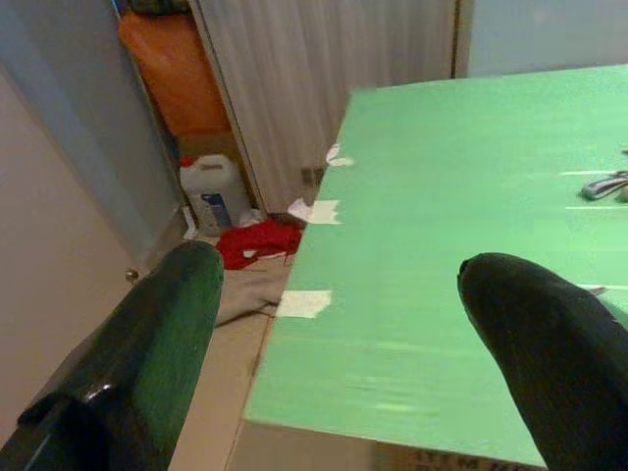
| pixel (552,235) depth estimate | 375 mm |
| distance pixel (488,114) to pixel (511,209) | 228 mm |
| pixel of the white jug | (214,186) |
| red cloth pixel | (258,242) |
